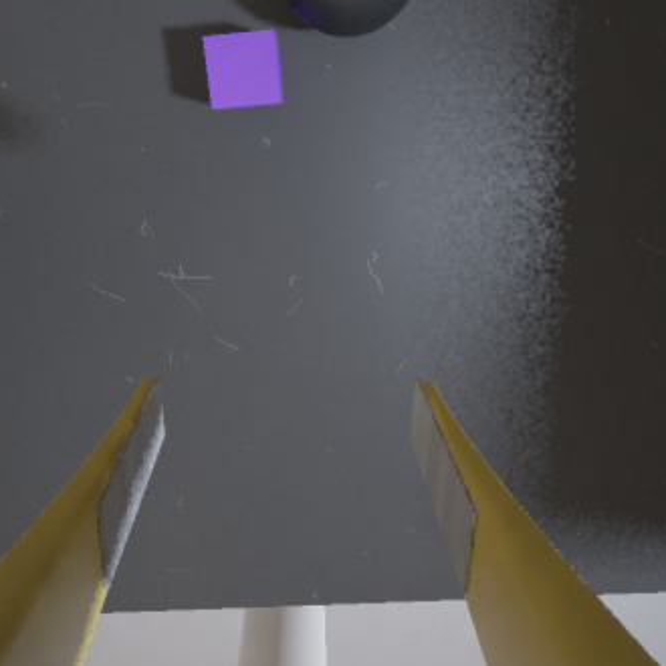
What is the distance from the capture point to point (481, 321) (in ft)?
1.097

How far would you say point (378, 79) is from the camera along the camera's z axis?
269 millimetres

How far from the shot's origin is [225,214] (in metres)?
0.298

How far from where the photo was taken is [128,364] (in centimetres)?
33.7

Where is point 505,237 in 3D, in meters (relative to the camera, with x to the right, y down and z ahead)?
(0.100, -0.059, 0.312)

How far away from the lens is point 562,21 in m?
0.262

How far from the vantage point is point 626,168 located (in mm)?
297

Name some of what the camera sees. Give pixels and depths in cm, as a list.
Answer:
- block (243,69): 23.3 cm

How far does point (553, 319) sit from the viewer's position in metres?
0.336

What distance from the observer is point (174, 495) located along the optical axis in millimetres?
382

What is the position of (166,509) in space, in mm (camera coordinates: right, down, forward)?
(-119, 120, 387)
